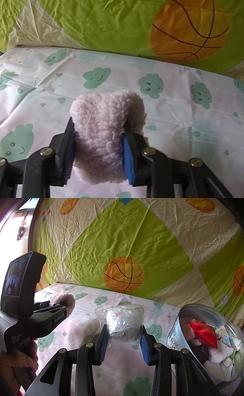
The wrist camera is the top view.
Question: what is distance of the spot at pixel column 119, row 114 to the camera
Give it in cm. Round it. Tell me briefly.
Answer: Looks like 11 centimetres.

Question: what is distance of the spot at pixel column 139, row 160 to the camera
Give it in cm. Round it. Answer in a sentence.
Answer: It's roughly 8 centimetres from the lens.

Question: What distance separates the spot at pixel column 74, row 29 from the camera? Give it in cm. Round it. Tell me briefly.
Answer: Depth: 28 centimetres.

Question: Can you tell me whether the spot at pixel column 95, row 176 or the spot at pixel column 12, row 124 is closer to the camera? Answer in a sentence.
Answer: That would be the spot at pixel column 95, row 176.

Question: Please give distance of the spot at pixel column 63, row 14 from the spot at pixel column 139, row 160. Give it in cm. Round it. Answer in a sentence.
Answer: That's roughly 29 centimetres.

